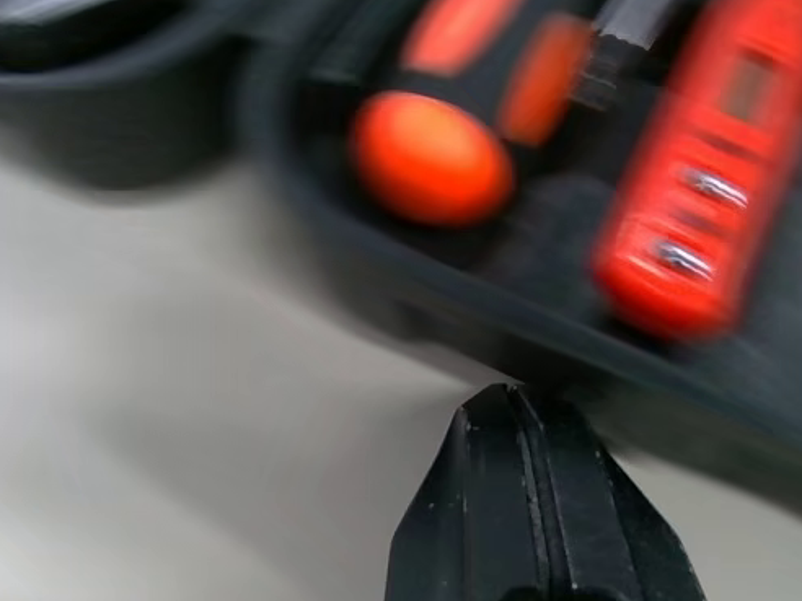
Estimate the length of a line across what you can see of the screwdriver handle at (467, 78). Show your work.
Real size ≈ 2.6 cm
Endpoints: (408, 41), (551, 132)
Size in the image = √((551 − 408)² + (132 − 41)²) = 169 px
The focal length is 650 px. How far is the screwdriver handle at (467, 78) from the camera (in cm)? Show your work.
Depth = focal length × real size ÷ size in the image = 650 × 2.6 ÷ 169 = 10.0 cm
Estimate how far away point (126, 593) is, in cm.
9.2
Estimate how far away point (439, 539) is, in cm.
6.6
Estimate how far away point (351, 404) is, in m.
0.103
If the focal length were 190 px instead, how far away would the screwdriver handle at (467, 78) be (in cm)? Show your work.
Depth = focal length × real size ÷ size in the image = 190 × 2.6 ÷ 169 = 2.9 cm
